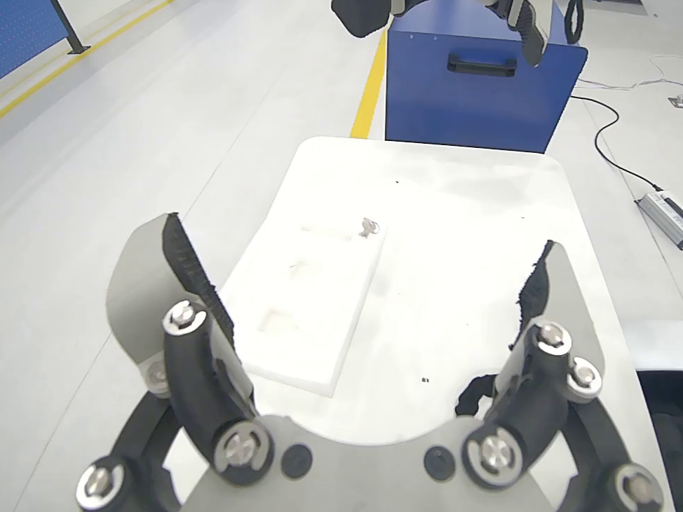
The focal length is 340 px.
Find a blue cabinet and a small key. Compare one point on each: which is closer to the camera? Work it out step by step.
Blue cabinet: at (480, 81), depth ≈ 72.8 cm
Small key: at (369, 229), depth ≈ 57.4 cm
Comparison: 57.4 < 72.8
Closer: small key
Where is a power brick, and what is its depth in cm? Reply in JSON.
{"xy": [673, 218], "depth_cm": 134.9}
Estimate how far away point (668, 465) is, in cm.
62.7
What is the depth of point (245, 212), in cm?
148.5
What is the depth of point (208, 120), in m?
1.954
